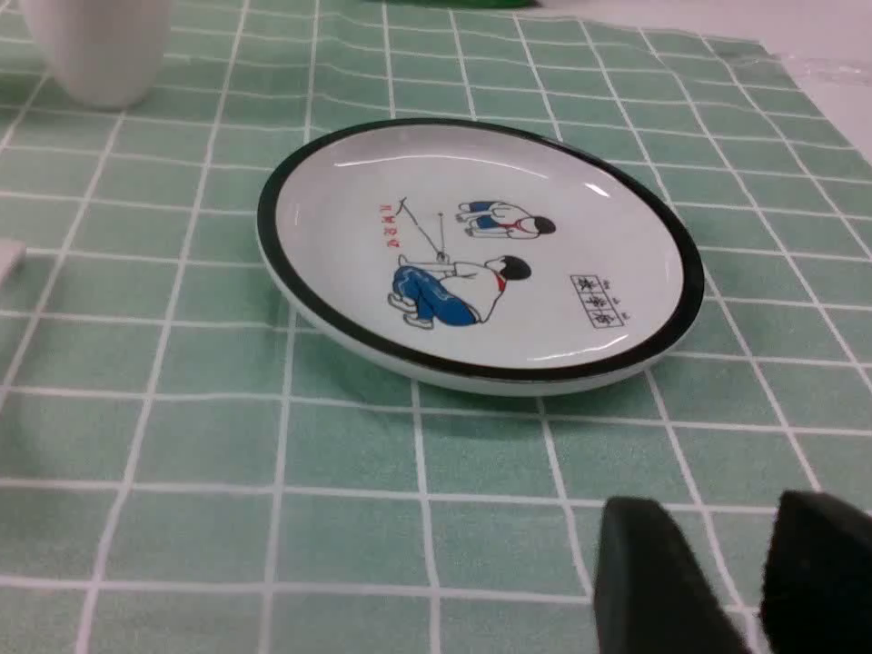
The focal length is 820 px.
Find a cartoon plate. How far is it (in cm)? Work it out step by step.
Position in the image: (480, 254)
Edge pixels: (256, 217), (702, 298)
Size in pixels = sqrt((702 - 256)^2 + (298 - 217)^2) = 453 px
Actual size ≈ 19.0 cm
Distance from the camera = focal length * actual size / size in pixels = 820 * 19.0 / 453 = 34.4 cm
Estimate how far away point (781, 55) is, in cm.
60.6
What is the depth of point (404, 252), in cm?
37.2
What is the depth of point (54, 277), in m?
0.337
